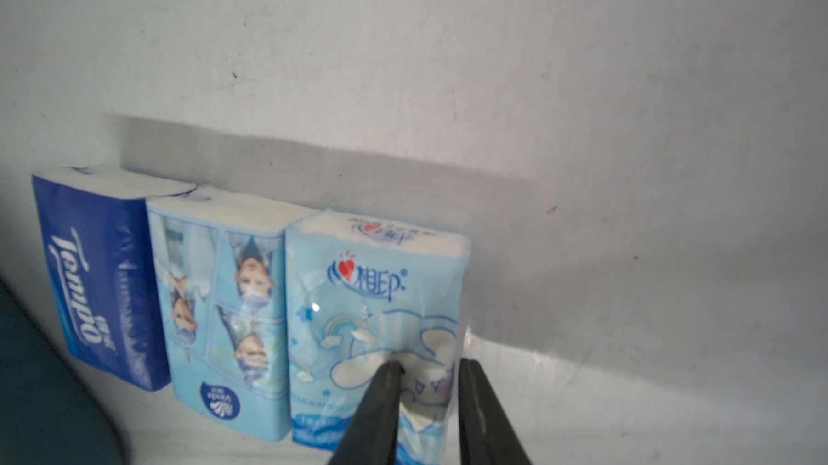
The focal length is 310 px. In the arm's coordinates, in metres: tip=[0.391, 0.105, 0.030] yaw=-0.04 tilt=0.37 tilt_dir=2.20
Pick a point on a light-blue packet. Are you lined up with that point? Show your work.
Light-blue packet: pixel (372, 274)
Spot straight below the gripper: (429, 378)
Offset right in the picture ≈ -0.013 m
Offset up in the picture ≈ 0.034 m
Picture right, in the arm's axes = (cos(yaw), sin(yaw)) = (cos(-0.04), sin(-0.04)) = (0.999, -0.040)
Picture up, in the arm's axes = (-sin(yaw), cos(yaw)) = (0.040, 0.999)
Move = offset right × picture right + offset up × picture up = -0.013 × (0.999, -0.040) + 0.034 × (0.040, 0.999) = (-0.012, 0.034) m
Target = tip + move = (0.391, 0.105) + (-0.012, 0.034) = (0.379, 0.139) m
Distance to move = √((-0.012)² + 0.034²) = 0.036 m
Lined up (within 0.02 m)? 0.036 ≥ 0.02, so no
